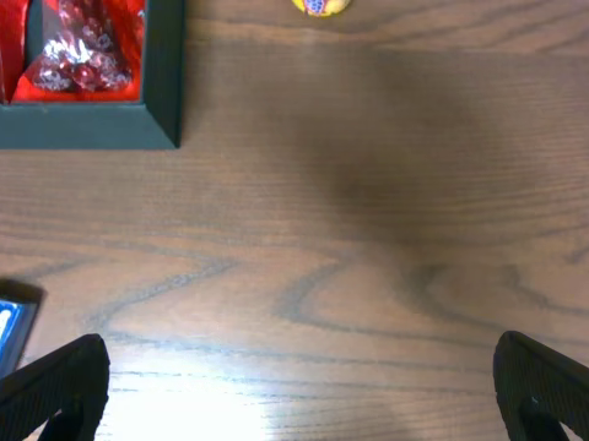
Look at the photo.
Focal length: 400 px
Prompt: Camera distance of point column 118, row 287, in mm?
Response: 291 mm.

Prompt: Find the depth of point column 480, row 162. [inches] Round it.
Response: 13 in.

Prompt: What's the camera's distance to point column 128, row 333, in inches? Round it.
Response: 11 in.

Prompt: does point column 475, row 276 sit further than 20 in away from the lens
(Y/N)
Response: N.

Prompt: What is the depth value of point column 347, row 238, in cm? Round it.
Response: 30 cm.

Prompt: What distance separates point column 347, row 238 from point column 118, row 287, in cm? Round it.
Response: 17 cm.

